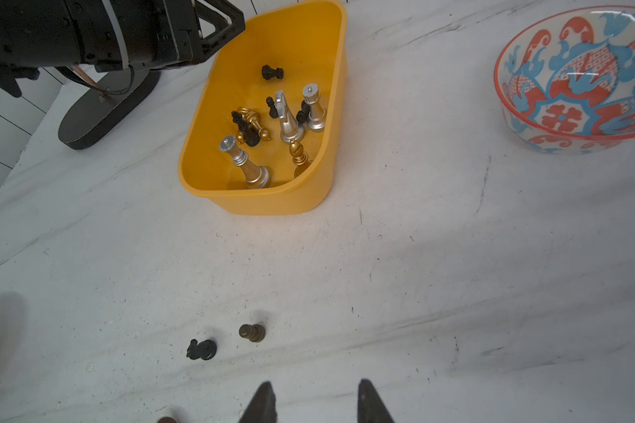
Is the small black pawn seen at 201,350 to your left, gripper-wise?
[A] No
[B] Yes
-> B
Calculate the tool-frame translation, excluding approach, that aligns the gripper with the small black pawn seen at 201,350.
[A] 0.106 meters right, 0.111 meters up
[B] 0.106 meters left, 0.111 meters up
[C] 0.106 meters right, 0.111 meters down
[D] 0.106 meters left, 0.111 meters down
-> D
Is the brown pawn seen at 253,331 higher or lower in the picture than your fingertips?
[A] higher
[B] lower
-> A
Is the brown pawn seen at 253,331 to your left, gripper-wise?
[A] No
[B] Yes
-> B
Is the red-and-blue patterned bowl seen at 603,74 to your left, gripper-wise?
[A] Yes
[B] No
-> B
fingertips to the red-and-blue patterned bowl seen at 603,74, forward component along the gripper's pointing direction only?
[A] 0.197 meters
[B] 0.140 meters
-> A
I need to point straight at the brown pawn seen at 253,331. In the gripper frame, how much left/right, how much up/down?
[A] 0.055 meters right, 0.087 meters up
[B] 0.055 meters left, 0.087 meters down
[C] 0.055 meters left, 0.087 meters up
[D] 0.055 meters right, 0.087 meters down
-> B
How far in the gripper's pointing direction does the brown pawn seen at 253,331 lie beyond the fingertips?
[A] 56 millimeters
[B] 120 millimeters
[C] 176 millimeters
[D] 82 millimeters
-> B
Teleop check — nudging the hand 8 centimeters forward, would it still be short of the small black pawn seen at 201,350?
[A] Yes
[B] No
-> A
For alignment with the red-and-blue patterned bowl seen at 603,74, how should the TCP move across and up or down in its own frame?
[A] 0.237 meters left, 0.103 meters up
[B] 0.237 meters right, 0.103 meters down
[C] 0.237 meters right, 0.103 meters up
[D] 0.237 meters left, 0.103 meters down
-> C
